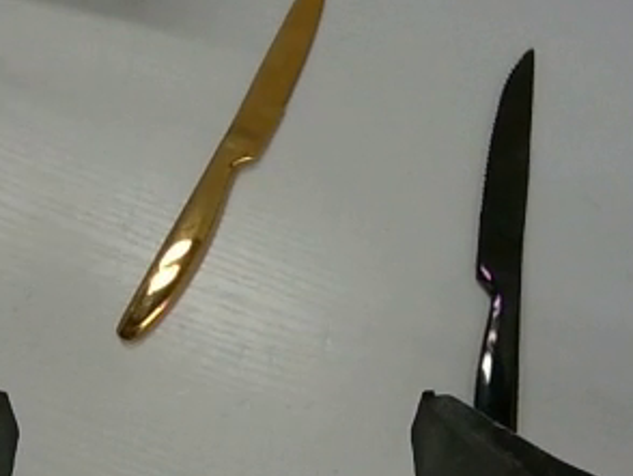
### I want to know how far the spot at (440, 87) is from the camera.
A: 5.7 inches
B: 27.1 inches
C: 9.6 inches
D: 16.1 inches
D

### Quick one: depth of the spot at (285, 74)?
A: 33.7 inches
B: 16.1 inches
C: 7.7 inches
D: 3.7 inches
B

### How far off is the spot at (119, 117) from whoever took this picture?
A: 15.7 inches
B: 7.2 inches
A

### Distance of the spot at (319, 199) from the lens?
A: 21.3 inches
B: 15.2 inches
B

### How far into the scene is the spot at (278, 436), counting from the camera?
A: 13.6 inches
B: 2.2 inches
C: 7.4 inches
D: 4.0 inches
A

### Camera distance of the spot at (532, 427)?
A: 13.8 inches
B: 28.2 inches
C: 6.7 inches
A

